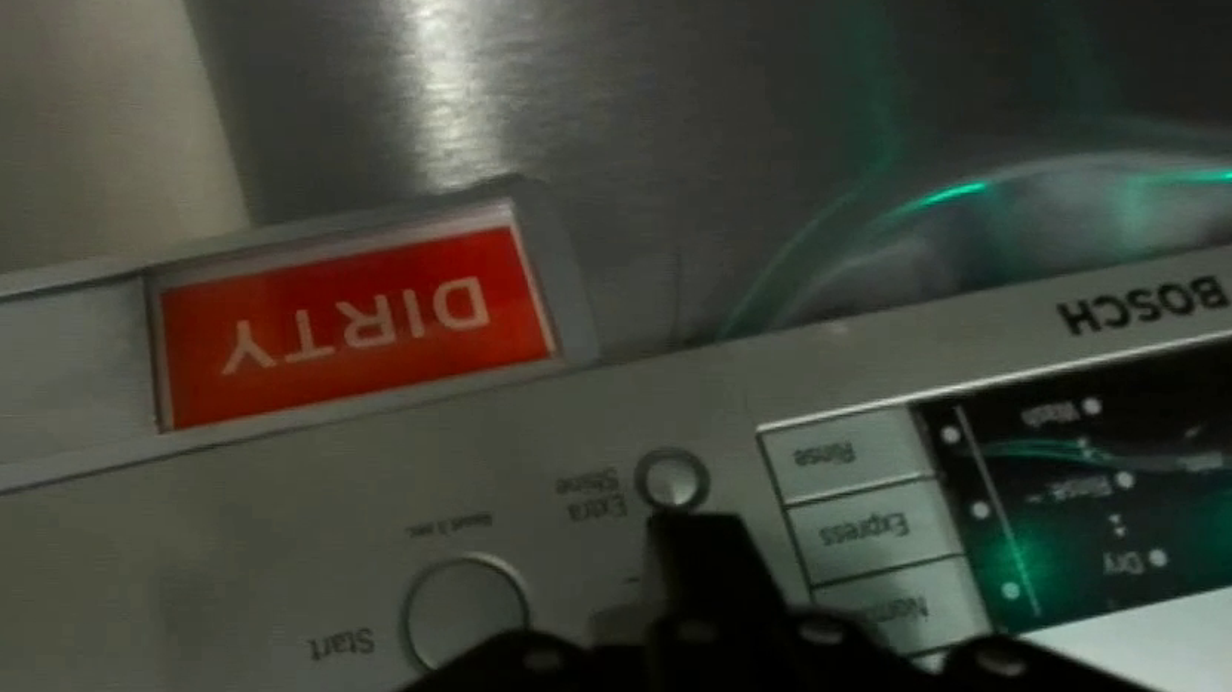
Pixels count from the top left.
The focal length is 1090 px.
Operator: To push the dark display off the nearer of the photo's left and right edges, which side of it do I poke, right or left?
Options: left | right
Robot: left
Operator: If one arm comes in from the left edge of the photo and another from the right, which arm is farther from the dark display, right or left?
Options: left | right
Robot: left
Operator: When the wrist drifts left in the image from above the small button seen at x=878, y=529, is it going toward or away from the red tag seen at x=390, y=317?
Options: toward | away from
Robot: toward
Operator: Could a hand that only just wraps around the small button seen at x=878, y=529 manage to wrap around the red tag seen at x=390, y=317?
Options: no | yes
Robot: no
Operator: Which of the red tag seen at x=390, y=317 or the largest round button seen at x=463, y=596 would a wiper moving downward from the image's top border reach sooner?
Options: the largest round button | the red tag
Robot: the red tag
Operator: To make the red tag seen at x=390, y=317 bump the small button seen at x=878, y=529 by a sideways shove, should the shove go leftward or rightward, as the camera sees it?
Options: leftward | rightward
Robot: rightward
